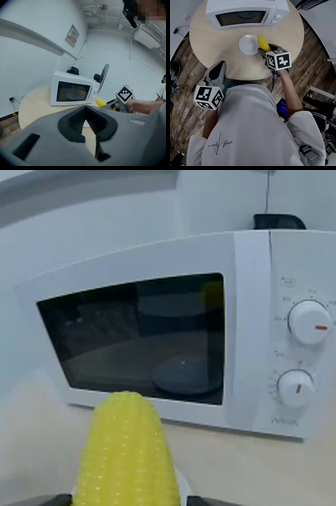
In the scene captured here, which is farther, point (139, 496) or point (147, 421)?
point (147, 421)

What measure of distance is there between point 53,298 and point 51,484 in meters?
0.27

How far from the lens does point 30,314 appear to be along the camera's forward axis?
31.9 centimetres

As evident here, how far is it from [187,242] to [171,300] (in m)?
0.06

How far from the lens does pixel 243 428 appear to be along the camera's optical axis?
0.913 feet

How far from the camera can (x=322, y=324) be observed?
0.19 meters

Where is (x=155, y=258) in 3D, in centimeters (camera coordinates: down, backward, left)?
(-8.3, -23.1, 1.1)

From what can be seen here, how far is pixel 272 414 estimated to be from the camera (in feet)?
0.83

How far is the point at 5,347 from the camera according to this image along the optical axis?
1019mm

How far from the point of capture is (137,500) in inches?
2.42

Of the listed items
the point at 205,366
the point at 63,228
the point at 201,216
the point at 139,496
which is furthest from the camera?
the point at 201,216

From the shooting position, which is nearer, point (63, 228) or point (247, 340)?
point (247, 340)

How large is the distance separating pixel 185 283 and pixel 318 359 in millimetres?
159

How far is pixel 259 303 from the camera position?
20.1 centimetres

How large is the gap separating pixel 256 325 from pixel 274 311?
0.02 meters

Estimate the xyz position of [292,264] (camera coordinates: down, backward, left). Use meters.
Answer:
(-0.070, -0.191, -0.113)

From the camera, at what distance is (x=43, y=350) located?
1.133ft

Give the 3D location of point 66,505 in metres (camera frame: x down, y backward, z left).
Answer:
(0.062, -0.059, 0.038)

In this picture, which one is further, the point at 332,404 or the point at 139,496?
the point at 332,404

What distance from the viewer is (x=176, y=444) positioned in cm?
28.7

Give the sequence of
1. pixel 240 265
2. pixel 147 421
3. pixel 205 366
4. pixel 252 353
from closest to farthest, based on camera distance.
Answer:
pixel 147 421 → pixel 240 265 → pixel 252 353 → pixel 205 366

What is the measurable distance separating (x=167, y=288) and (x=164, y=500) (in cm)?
21.1

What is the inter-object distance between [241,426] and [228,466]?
5.9 centimetres
